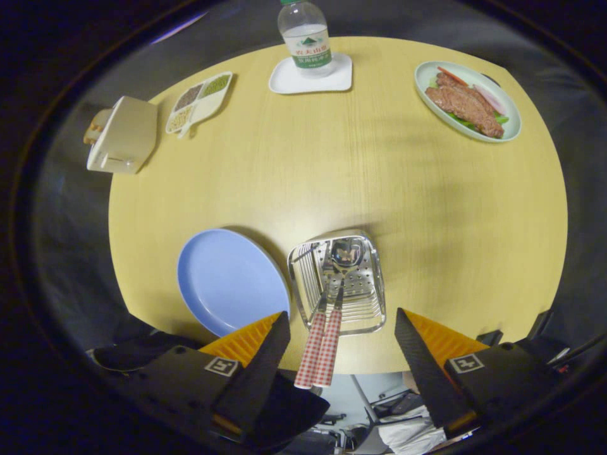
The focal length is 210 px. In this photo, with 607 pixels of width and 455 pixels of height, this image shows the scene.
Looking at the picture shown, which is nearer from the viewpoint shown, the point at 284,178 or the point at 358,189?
the point at 358,189

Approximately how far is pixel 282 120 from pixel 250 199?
0.471ft

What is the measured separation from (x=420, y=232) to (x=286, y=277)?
7.63 inches

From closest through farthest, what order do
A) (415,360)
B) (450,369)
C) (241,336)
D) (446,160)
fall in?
(450,369)
(415,360)
(241,336)
(446,160)

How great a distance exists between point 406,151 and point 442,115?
0.282ft

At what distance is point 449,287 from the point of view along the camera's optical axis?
225mm

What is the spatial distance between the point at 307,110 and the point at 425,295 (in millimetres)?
352

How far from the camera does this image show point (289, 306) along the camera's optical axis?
26.6cm

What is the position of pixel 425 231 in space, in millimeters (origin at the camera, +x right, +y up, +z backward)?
(155, -5, -233)

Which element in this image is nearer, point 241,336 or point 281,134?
point 241,336

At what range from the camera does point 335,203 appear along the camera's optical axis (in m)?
0.261

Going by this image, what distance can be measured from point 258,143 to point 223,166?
0.069m

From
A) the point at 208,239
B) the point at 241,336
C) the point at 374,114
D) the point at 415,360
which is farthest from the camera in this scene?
the point at 208,239

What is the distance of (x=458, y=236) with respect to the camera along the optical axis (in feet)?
0.724

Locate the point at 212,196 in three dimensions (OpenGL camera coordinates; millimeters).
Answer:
(-148, 57, -308)

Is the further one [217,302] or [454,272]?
[217,302]

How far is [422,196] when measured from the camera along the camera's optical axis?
0.761 ft

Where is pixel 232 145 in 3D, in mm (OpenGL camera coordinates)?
(-120, 150, -296)

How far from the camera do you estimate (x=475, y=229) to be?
21.2cm

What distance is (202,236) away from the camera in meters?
0.284

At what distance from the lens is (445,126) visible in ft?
0.700

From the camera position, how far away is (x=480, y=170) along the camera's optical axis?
204mm

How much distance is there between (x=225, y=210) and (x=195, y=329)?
28.5 cm
